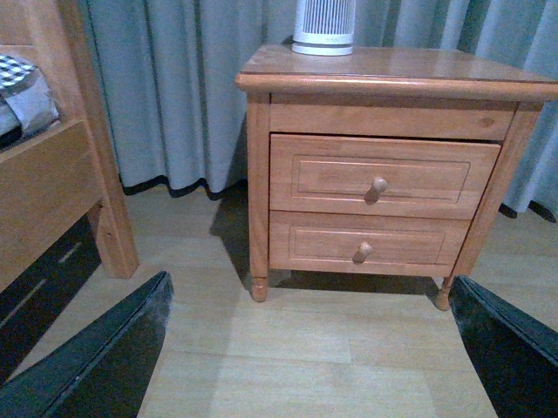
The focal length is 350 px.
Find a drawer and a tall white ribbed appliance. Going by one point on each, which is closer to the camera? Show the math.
Drawer: at (437, 178), depth ≈ 56.5 cm
Tall white ribbed appliance: at (324, 26), depth ≈ 62.9 cm
Comparison: 56.5 < 62.9
Closer: drawer
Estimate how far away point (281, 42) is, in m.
0.82
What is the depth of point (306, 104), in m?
0.51
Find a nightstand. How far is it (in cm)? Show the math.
Position in the image: (384, 150)
Edge pixels: (249, 171), (508, 182)
Apparent size = √((508 − 249)² + (182 − 171)²) = 259 px
Real size ≈ 42.0 cm
Depth = focal length × real size ÷ apparent size = 350 × 42.0 ÷ 259 = 56.8 cm
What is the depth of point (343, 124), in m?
0.53
